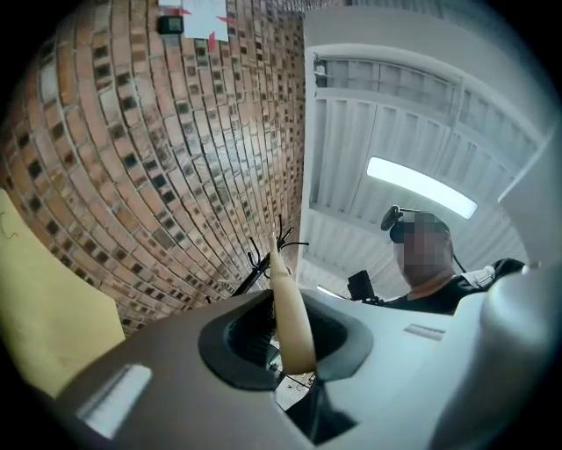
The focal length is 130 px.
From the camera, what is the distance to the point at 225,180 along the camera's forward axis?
0.650 metres

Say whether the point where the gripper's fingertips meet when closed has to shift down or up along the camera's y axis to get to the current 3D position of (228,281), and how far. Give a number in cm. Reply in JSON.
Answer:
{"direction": "down", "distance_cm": 40.8}

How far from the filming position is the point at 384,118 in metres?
0.930

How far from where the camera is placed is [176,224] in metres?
0.506

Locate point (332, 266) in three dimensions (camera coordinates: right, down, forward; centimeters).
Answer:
(124.3, 101.7, 299.0)

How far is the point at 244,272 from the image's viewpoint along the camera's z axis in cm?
113.9

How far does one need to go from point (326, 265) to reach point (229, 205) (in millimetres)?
2893

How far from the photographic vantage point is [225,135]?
53.7 cm

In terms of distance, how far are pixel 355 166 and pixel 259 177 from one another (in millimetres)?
1288

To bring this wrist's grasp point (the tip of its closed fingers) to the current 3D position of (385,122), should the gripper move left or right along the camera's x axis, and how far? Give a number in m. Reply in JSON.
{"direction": "right", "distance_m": 1.069}

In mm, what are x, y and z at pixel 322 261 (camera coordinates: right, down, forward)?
(1027, 904, 3094)

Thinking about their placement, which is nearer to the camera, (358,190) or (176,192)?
(176,192)

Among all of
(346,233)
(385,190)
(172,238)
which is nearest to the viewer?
(172,238)

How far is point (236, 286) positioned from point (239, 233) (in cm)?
55.8

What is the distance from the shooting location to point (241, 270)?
3.541ft

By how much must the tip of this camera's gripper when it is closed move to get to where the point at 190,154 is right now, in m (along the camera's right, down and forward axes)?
(-0.377, -0.341, 0.335)

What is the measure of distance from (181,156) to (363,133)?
1677 millimetres

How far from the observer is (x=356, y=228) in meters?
1.779

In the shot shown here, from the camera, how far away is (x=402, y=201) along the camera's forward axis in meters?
1.320

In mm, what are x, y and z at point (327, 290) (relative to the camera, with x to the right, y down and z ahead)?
(1226, 1743, 3188)

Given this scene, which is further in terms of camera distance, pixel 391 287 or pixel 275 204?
pixel 391 287

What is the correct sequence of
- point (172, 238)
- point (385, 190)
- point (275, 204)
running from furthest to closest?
point (385, 190) → point (275, 204) → point (172, 238)

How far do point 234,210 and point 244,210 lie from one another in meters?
0.091

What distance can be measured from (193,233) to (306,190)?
1422 millimetres

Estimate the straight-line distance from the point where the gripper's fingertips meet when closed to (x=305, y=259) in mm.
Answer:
3208

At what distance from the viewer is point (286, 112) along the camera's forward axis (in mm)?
809

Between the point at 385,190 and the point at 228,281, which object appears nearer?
the point at 228,281
